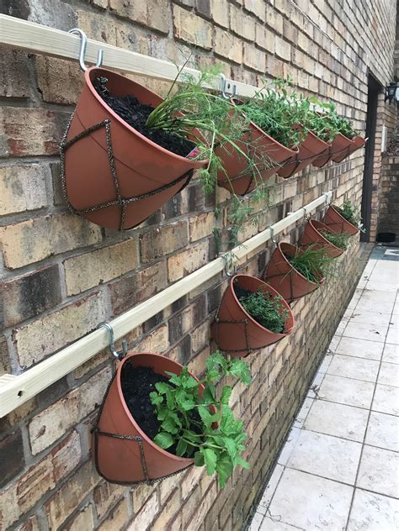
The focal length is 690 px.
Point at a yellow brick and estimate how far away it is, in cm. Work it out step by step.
Location: (58, 329)
Opposite edges: (18, 352), (103, 303)
Apparent size = sqrt((103 - 18)^2 + (352 - 303)^2) = 98 px
Physical size: about 16.4 cm
Distance = focal length * physical size / apparent size = 690 * 16.4 / 98 = 115.5 cm
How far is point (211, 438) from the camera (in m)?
1.235
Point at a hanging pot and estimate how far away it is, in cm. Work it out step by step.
Location: (116, 160)
Opposite edges: (87, 70), (138, 223)
Apparent size = sqrt((138 - 87)^2 + (223 - 70)^2) = 161 px
Physical size: about 24.5 cm
Distance = focal length * physical size / apparent size = 690 * 24.5 / 161 = 105.0 cm
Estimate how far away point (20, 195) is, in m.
1.061
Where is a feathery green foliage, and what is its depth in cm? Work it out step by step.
Location: (214, 134)
Opposite edges: (177, 77), (264, 205)
Apparent size = sqrt((264 - 177)^2 + (205 - 77)^2) = 155 px
Physical size: about 28.1 cm
Distance = focal length * physical size / apparent size = 690 * 28.1 / 155 = 125.1 cm
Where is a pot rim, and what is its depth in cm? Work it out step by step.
Location: (125, 124)
Opposite edges: (85, 71), (199, 167)
Apparent size = sqrt((199 - 85)^2 + (167 - 71)^2) = 149 px
Physical size: about 23.4 cm
Distance = focal length * physical size / apparent size = 690 * 23.4 / 149 = 108.4 cm
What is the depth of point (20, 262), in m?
1.073
